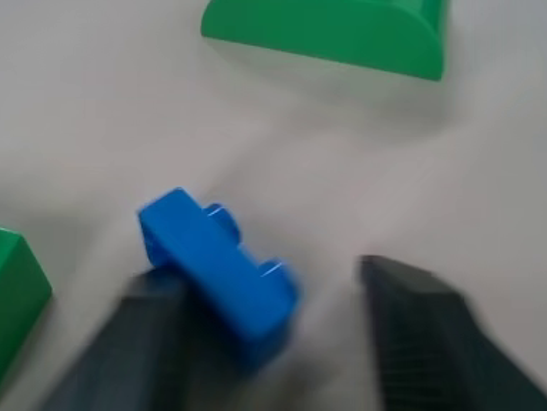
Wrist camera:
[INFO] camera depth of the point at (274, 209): 114 mm
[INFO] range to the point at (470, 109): 134 mm
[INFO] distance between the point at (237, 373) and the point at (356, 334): 22 mm
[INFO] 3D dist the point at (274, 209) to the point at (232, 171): 13 mm
